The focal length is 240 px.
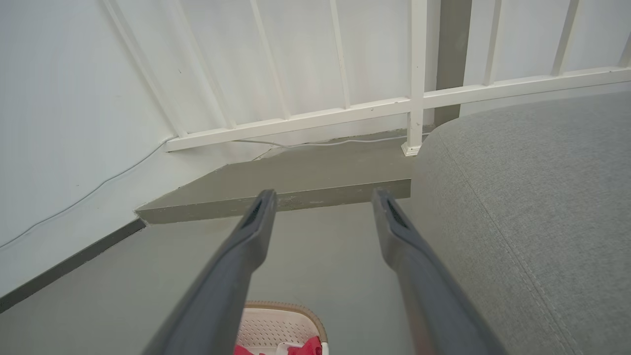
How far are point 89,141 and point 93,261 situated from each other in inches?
16.36

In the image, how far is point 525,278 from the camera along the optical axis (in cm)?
19.3

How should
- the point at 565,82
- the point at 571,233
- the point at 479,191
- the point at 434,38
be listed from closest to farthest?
the point at 571,233 < the point at 479,191 < the point at 565,82 < the point at 434,38

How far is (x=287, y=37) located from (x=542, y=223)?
88.7 cm

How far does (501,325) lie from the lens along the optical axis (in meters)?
0.196

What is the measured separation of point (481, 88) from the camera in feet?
2.125

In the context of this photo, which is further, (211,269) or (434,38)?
(434,38)

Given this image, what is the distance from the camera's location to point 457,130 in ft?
1.223

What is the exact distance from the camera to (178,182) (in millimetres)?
934

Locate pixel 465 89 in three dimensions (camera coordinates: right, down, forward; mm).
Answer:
(422, -247, 663)

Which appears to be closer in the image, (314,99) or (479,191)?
(479,191)

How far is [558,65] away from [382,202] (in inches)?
33.49

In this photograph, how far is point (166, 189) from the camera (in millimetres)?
915

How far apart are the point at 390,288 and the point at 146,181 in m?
0.871

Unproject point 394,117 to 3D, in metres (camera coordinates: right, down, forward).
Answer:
(0.309, -0.232, 0.928)

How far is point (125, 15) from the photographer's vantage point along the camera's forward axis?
658 millimetres

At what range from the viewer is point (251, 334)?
0.444 m

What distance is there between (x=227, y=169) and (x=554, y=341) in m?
0.988

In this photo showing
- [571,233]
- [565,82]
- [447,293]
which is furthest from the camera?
[565,82]

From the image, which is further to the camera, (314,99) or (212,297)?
(314,99)

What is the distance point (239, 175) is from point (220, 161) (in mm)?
160

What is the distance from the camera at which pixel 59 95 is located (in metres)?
0.639

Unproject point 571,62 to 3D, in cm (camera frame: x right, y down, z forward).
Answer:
(69.4, -31.4, 61.0)
